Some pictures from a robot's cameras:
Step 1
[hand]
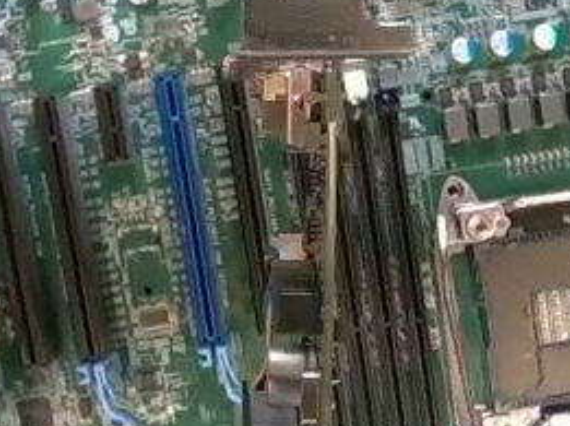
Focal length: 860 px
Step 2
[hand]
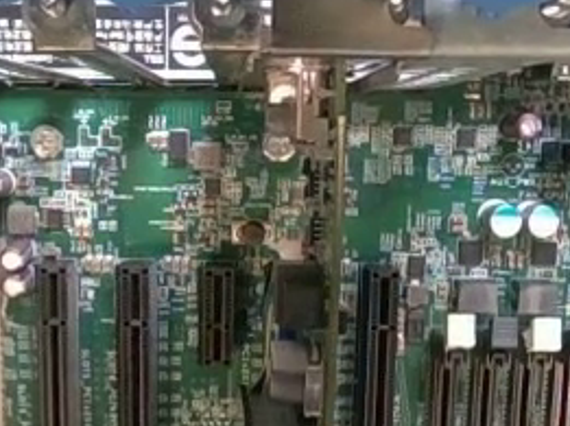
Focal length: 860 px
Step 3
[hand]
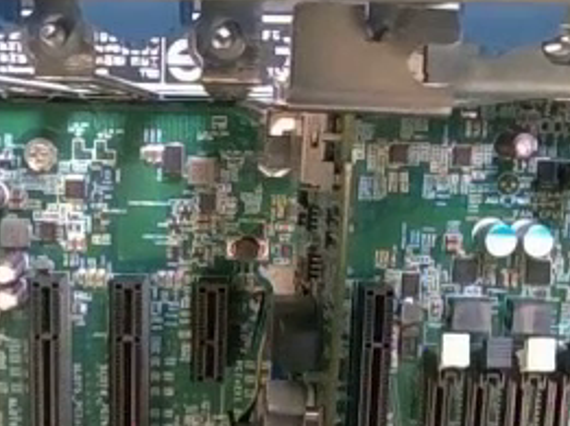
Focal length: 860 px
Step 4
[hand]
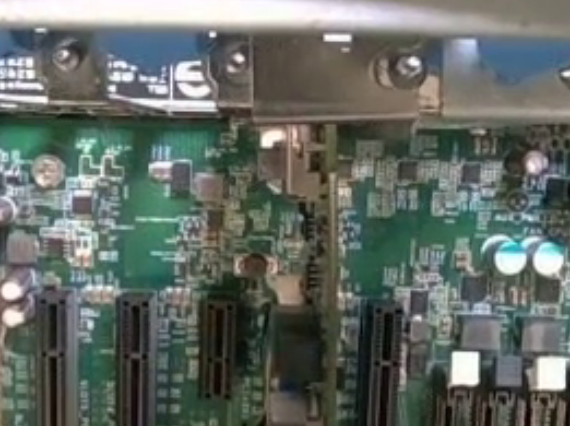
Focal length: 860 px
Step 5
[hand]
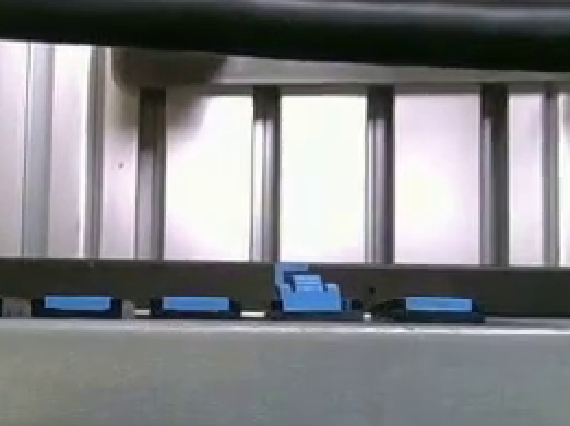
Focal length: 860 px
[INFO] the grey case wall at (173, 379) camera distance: 4.7 in
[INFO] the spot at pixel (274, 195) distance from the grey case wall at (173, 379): 7.1 in
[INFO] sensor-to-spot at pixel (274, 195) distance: 11.6 in
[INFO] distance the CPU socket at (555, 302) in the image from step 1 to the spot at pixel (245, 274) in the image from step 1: 4.1 in
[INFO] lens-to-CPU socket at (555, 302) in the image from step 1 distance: 11.5 in
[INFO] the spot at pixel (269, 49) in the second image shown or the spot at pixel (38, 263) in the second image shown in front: the spot at pixel (269, 49) in the second image shown
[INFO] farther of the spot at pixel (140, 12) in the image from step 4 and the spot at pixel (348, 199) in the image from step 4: the spot at pixel (348, 199) in the image from step 4
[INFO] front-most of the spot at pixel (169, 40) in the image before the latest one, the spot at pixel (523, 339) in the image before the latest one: the spot at pixel (169, 40) in the image before the latest one
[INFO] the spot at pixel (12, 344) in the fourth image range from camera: 8.4 in
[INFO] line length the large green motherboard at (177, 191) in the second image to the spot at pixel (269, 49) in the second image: 4.5 in
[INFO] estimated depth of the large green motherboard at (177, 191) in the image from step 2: 8.5 in
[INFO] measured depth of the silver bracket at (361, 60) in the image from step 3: 4.2 in
